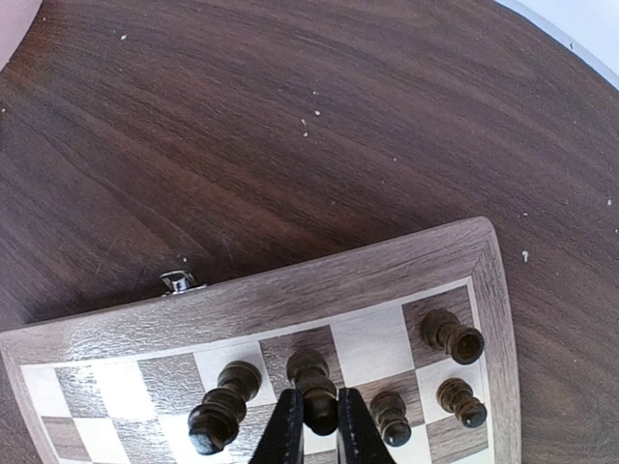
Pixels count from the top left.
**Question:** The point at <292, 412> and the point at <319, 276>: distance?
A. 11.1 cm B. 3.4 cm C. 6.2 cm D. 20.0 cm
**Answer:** C. 6.2 cm

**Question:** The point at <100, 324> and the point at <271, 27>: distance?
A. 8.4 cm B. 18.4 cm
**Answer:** B. 18.4 cm

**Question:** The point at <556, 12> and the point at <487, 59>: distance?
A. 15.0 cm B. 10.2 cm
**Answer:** B. 10.2 cm

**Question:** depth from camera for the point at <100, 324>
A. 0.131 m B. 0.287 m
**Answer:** A. 0.131 m

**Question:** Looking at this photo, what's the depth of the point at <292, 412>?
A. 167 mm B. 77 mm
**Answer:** B. 77 mm

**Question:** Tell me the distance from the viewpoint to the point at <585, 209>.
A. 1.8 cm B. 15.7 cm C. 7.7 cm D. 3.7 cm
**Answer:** B. 15.7 cm

